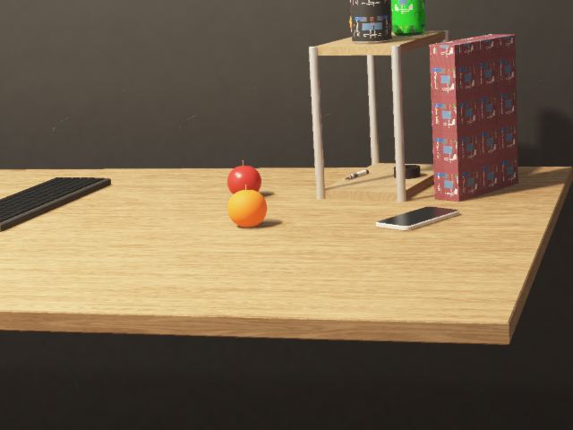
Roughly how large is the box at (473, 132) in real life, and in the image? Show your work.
Real size ≈ 28.9 cm
Edges: (472, 38), (475, 196)
Size in the image = √((475 - 472)² + (196 - 38)²) = 158 px
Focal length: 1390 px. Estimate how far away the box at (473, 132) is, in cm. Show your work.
Depth = focal length · real size / size in the image = 1390 · 28.9 / 158 = 254.2 cm
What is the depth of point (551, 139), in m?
3.00
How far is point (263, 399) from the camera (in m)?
3.32
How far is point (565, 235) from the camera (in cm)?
303.9
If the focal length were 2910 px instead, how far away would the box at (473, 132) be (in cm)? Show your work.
Depth = focal length · real size / size in the image = 2910 · 28.9 / 158 = 532.3 cm
